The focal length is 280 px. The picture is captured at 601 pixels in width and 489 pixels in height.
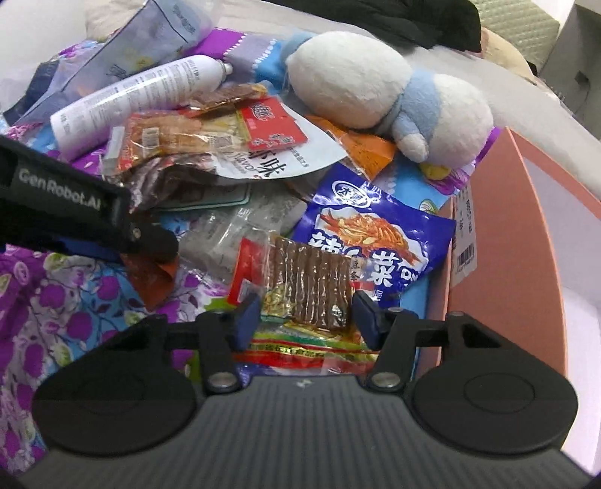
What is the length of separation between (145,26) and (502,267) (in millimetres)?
366

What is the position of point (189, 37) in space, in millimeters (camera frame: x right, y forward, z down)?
(-146, 265, -246)

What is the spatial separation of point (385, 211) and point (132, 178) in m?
0.200

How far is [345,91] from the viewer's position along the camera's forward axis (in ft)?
0.762

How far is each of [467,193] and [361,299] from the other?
147 mm

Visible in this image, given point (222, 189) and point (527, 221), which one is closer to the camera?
point (527, 221)

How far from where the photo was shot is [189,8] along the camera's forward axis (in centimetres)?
23.5

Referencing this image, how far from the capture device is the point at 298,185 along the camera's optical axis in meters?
0.215

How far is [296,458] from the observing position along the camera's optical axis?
35 mm

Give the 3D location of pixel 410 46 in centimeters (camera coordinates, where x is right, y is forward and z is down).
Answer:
(20.8, 43.6, -36.9)

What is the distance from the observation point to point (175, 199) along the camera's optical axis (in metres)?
0.197

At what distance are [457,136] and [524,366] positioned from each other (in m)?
0.241

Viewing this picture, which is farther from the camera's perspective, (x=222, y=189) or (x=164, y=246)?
(x=222, y=189)

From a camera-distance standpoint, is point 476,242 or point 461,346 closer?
point 461,346

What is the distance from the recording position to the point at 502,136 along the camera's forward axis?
16.2cm

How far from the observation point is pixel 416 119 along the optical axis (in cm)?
23.9

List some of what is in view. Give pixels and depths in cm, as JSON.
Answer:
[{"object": "pink box", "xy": [499, 233], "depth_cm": 13.7}]

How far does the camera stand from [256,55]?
1.026 feet
